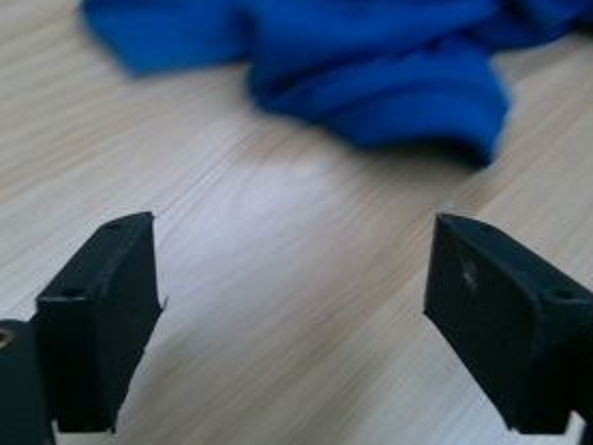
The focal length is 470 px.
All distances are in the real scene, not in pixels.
What's the straight distance from the spot at pixel column 549, row 170 over to the spot at pixel column 499, row 131?
Answer: roughly 2.3 cm
does the spot at pixel column 234, row 56 exceed 7.5 cm in distance from the camera
Answer: yep
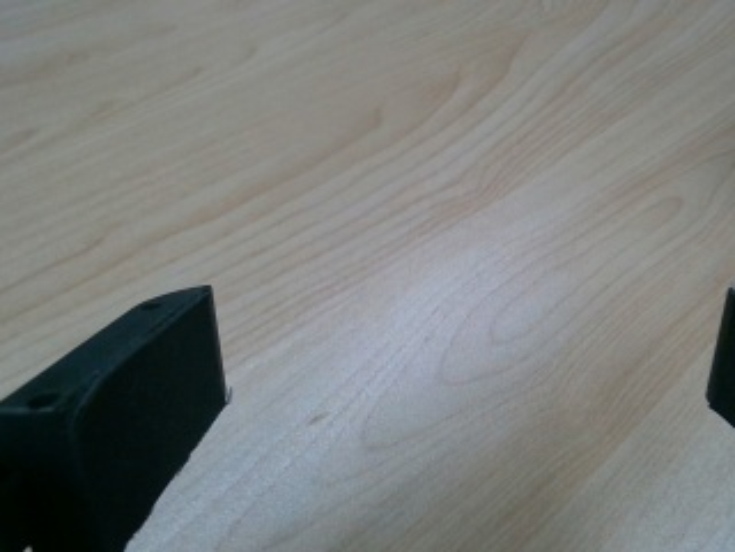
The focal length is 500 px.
What's the straight distance from the spot at pixel column 102, row 81 over to the spot at pixel column 428, row 304?
Answer: roughly 22.3 cm
does the spot at pixel column 584, row 304 exceed 7.4 cm in distance from the camera
Answer: yep
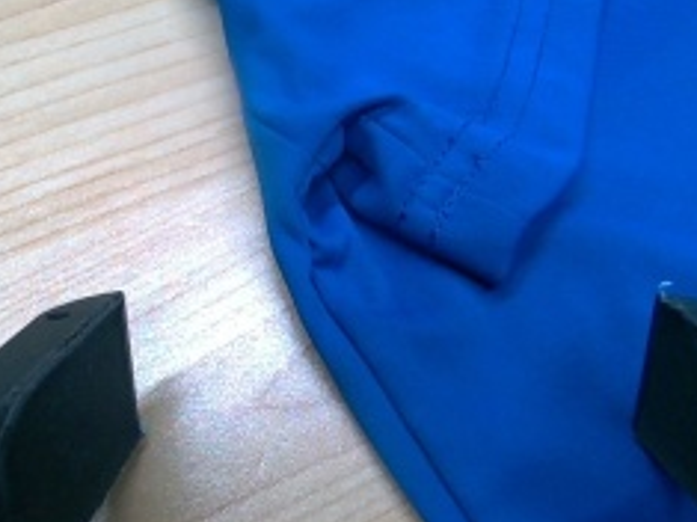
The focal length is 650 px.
What's the straight distance from the spot at pixel column 19, row 470 over to the spot at pixel column 636, row 182?
Answer: roughly 11.8 cm
does the spot at pixel column 425, row 318 exceed 17 cm in distance from the camera
Answer: nope
